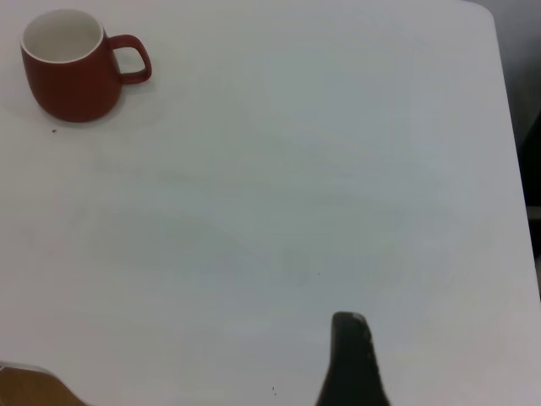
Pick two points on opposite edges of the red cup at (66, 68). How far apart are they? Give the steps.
True span ≈ 10.0 cm
Edges: (34, 95), (107, 36)
Span in the image = sqrt((107 - 34)^2 + (95 - 36)^2) = 94 px
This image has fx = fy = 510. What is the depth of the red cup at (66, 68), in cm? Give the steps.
Depth = focal length * true span / span in the image = 510 * 10.0 / 94 = 54.3 cm
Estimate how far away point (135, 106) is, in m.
0.59
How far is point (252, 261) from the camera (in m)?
0.50
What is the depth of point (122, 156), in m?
0.55
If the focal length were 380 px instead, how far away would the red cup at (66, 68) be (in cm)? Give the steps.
Depth = focal length * true span / span in the image = 380 * 10.0 / 94 = 40.4 cm
